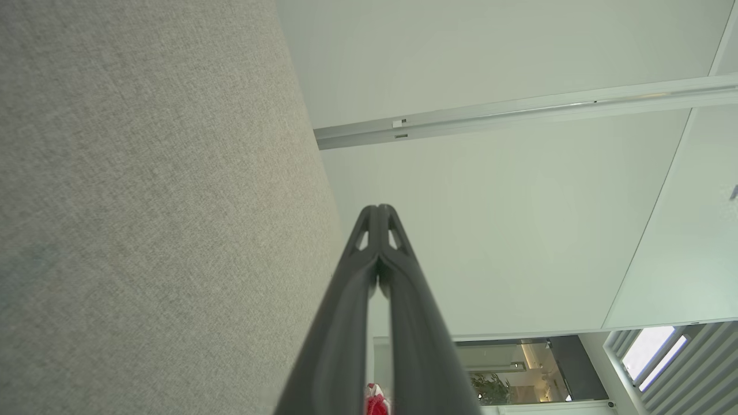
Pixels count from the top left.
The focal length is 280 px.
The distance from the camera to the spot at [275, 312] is 26.2 centimetres.
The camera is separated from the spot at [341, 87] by 69.9 centimetres.
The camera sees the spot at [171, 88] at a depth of 17.0 centimetres.
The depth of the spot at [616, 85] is 64.6 centimetres.
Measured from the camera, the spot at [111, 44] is 13.6 centimetres away.
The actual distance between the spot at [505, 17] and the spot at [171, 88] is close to 66.8 centimetres.
